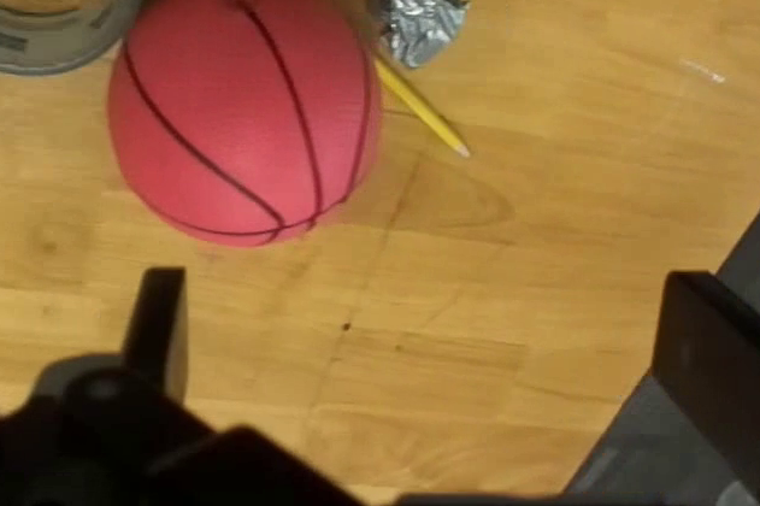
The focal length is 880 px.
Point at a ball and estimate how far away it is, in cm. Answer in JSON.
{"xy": [241, 105], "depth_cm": 32.5}
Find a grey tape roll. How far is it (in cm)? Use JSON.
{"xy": [17, 42], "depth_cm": 38.4}
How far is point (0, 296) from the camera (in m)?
0.502
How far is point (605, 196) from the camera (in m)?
0.520
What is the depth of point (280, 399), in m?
0.583
